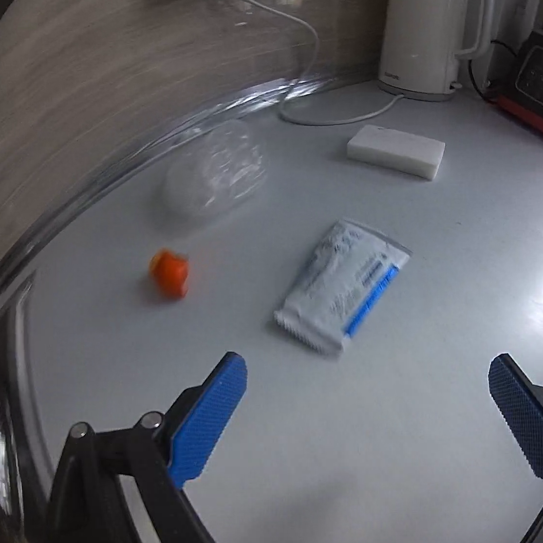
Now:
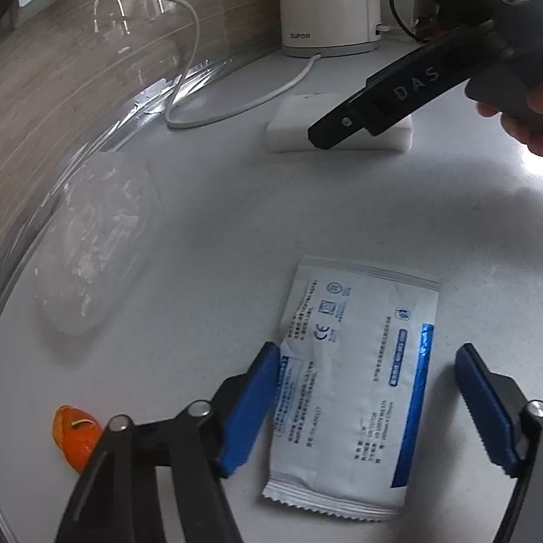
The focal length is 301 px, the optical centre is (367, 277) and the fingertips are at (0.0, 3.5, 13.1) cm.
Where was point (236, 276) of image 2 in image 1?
[303, 216]
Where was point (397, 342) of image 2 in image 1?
[375, 266]
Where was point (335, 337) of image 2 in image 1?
[344, 253]
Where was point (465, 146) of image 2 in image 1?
[473, 187]
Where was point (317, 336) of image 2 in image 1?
[335, 250]
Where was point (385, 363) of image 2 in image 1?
[364, 273]
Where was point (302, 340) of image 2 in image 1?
[327, 250]
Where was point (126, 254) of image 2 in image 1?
[245, 185]
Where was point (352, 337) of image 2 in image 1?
[353, 256]
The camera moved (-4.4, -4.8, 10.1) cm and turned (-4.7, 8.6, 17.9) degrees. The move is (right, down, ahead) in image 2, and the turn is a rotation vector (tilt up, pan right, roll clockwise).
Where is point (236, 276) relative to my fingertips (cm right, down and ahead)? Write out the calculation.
Match in image 1: (303, 216)
Lens distortion: small
With the camera's turn undone = (303, 216) rotated by (4.7, -8.6, -17.9) degrees = (232, 218)
Shift in y = 218 − 276 = -58 px
Pixels from centre = 218 − 277 = -59 px
Depth = (focal length × move down − pixels from centre × move ahead) / shift = (301 × (-4.8) − (-59) × 10.1) / (-58) = (-1444.8 − (-595.9)) / (-58) = -848.9 / (-58) = 14.6 cm
Right of the camera ≈ -6.8 cm
Down from the camera ≈ 0.0 cm
From the fingertips = (right, down, depth) − fingertips = (-6.8, 0.0, 14.6) − (0.0, 3.5, 13.1) = (-6.8, -3.5, 1.5) cm
Between the fingers? no
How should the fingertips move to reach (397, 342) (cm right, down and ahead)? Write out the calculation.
Match in image 1: (375, 266)
Lens distortion: small
With the camera's turn undone = (375, 266) rotated by (4.7, -8.6, -17.9) degrees = (323, 246)
Shift in y = 246 − 342 = -96 px
Pixels from centre = 246 − 277 = -31 px
Depth = (focal length × move down − pixels from centre × move ahead) / shift = (301 × (-4.8) − (-31) × 10.1) / (-96) = (-1444.8 − (-313.1)) / (-96) = -1131.7 / (-96) = 11.8 cm
Right of the camera = (x − centre x) × depth / focal length = (397 − 367) × 11.8 / 301 = 1.2 cm
Down from the camera = (y − centre y) × depth / focal length = (342 − 277) × 11.8 / 301 = 2.5 cm
From the fingertips = (right, down, depth) − fingertips = (1.2, 2.5, 11.8) − (0.0, 3.5, 13.1) = (1.2, -1.0, -1.3) cm
Between the fingers? maybe
